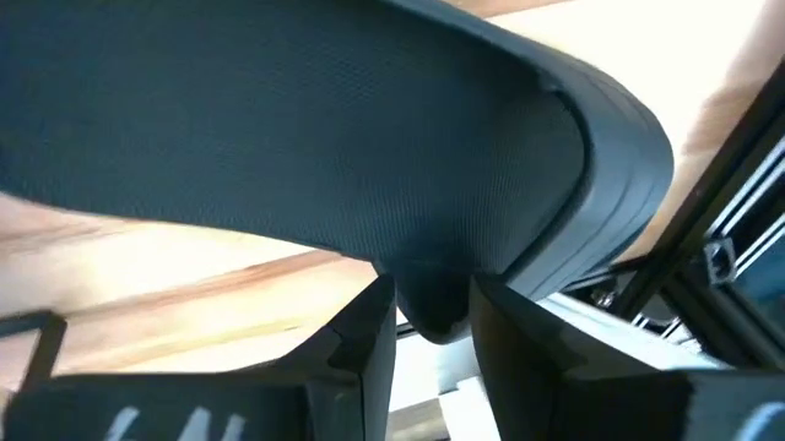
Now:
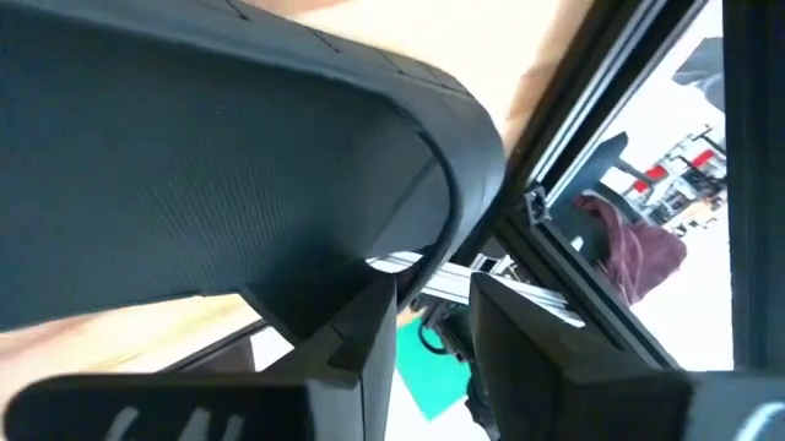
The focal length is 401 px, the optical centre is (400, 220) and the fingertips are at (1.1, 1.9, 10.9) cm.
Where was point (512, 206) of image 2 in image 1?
[686, 259]
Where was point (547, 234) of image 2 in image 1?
[731, 298]
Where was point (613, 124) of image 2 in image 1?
out of view
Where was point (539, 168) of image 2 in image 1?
[725, 216]
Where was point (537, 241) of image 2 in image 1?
[717, 304]
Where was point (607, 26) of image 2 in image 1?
out of view
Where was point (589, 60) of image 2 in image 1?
out of view
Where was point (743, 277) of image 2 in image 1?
out of view
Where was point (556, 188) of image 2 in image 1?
[751, 250]
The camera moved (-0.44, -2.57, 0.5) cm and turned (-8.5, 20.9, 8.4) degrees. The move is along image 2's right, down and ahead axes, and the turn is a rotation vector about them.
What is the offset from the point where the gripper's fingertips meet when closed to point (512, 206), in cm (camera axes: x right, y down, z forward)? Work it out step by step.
Same point in image 1: (686, 259)
Lens distortion: small
With the camera's turn undone = (686, 259) rotated by (8.5, -20.9, -8.4) degrees = (503, 172)
Shift in y = 172 - 206 = -34 px
Pixels from centre = 172 - 220 = -48 px
Depth = (focal length * move down - pixels from centre * move ahead) / shift = (401 * (-2.57) - (-48) * 0.5) / (-34) = (-1030.57 - (-24)) / (-34) = -1006.57 / (-34) = 29.6 cm
Right of the camera = (x - centre x) * depth / focal length = (512 - 400) * 29.6 / 401 = 8.3 cm
Down from the camera = (y - centre y) * depth / focal length = (206 - 220) * 29.6 / 401 = -1.0 cm
From the fingertips = (right, down, depth) - fingertips = (8.3, -1.0, 29.6) - (1.1, 1.9, 10.9) = (7.2, -2.9, 18.7) cm
Between the fingers? no
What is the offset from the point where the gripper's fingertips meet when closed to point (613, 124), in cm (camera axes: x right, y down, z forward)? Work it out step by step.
Same point in image 1: out of view, so can't triangulate
Depth by eye ~ 27.8 cm
Right of the camera ~ 15.0 cm
Down from the camera ~ -6.8 cm
From the fingertips = (right, down, depth) - fingertips = (15.0, -6.8, 27.8) - (1.1, 1.9, 10.9) = (13.9, -8.7, 16.9) cm
Between the fingers? no
